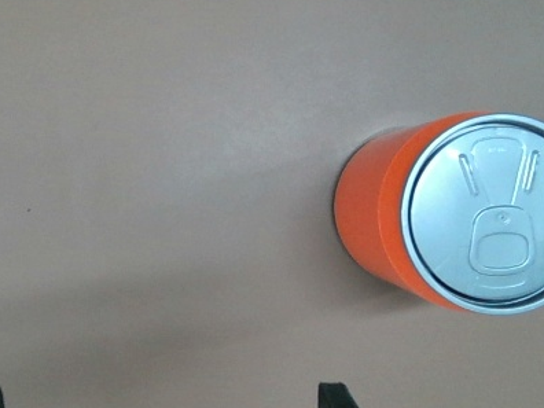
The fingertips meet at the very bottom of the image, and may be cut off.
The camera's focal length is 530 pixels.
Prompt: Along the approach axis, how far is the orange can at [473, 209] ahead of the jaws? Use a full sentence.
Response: Looking down the gripper's axis, the fingertips are behind the orange can at [473, 209] by 27.2cm.

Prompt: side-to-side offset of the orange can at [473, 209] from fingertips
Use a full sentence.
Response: With respect to the gripper tips, the lateral displacement of the orange can at [473, 209] is 24.0cm right.

